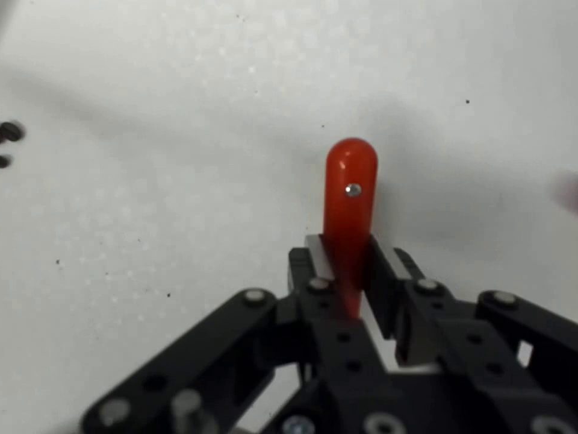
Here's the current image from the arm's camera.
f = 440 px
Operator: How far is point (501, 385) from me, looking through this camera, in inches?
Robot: 3.4 inches
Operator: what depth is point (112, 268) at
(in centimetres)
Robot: 21.7 centimetres
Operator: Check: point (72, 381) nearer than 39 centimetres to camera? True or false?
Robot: True
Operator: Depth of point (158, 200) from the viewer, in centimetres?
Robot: 21.1 centimetres
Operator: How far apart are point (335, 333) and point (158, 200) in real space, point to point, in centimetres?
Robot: 13.7 centimetres
